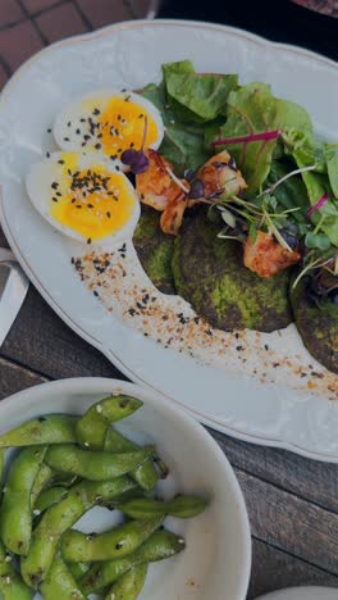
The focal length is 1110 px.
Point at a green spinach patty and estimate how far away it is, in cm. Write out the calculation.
Pixel: (155, 250)
Opposite edges: (142, 205), (167, 292)
Size in pixels = √((167 − 142)² + (292 − 205)²) = 91 px
True size ≈ 4.4 cm
Distance from the camera = focal length × true size / size in pixels = 1110 × 4.4 / 91 = 53.7 cm
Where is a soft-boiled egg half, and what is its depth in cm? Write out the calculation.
Pixel: (85, 196)
Opposite edges: (30, 169), (136, 223)
Size in pixels = √((136 − 30)² + (223 − 169)²) = 119 px
True size ≈ 5.7 cm
Distance from the camera = focal length × true size / size in pixels = 1110 × 5.7 / 119 = 53.2 cm
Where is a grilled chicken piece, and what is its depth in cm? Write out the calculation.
Pixel: (268, 255)
Opposite edges: (245, 250), (297, 262)
Size in pixels = √((297 − 245)² + (262 − 250)²) = 53 px
True size ≈ 2.5 cm
Distance from the camera = focal length × true size / size in pixels = 1110 × 2.5 / 53 = 52.4 cm
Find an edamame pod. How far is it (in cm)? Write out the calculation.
Pixel: (64, 522)
Opposite edges: (22, 576), (118, 477)
Size in pixels = √((118 − 22)² + (576 − 477)²) = 138 px
True size ≈ 5.9 cm
Distance from the camera = focal length × true size / size in pixels = 1110 × 5.9 / 138 = 47.5 cm
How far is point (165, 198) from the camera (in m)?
0.533
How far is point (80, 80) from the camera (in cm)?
55.2
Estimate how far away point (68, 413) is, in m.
0.483
